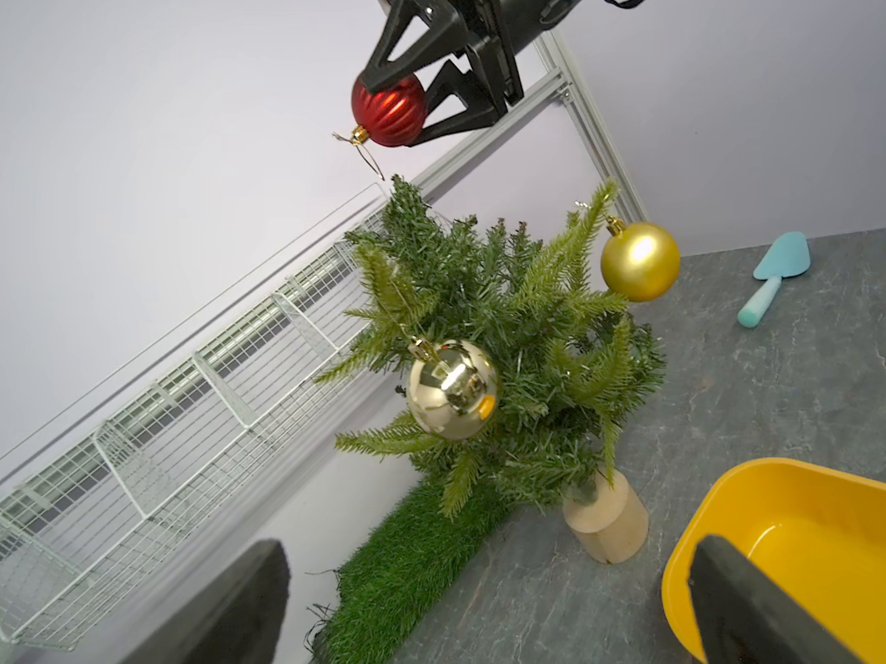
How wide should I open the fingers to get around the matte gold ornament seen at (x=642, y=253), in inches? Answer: approximately 2.2 inches
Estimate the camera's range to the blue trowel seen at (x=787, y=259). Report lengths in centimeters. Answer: approximately 64.3 centimeters
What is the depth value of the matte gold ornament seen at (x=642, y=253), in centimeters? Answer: approximately 31.9 centimeters
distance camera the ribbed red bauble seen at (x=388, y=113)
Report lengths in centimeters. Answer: approximately 32.0 centimeters
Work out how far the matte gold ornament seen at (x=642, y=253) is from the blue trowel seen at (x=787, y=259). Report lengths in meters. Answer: approximately 0.463 meters
